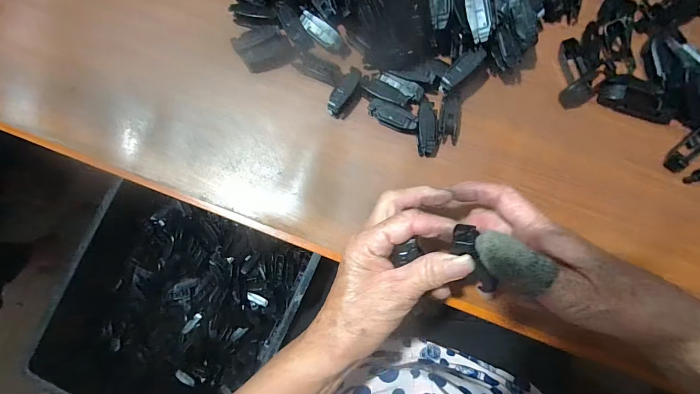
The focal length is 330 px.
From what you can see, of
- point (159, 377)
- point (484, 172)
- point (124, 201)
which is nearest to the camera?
point (484, 172)

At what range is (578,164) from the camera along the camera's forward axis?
32.8 centimetres

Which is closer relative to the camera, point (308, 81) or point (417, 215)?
point (417, 215)

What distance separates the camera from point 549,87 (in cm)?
33.0

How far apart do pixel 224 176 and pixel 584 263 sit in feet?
0.98

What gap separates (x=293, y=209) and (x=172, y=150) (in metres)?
0.14

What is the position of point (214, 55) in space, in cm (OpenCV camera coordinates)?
(-14.0, -14.6, 34.4)

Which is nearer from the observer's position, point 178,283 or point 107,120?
point 107,120

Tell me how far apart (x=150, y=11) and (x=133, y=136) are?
14.1 cm

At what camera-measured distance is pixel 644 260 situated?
1.036ft

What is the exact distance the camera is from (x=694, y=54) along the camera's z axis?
1.013 ft

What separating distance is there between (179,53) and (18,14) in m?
0.20

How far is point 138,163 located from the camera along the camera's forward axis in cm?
33.7

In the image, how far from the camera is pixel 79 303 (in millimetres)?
657

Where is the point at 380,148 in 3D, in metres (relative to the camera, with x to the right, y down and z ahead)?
(0.030, -0.048, 0.329)

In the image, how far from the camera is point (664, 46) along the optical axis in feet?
1.04

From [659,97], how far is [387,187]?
0.27 meters

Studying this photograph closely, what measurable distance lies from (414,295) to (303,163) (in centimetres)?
17.7

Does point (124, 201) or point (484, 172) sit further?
point (124, 201)

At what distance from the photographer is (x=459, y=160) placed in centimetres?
32.8

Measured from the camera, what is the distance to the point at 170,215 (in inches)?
27.98

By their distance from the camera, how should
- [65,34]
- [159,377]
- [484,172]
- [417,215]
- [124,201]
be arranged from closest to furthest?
[417,215] → [484,172] → [65,34] → [124,201] → [159,377]

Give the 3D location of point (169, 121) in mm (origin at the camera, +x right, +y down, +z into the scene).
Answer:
(-185, -78, 339)
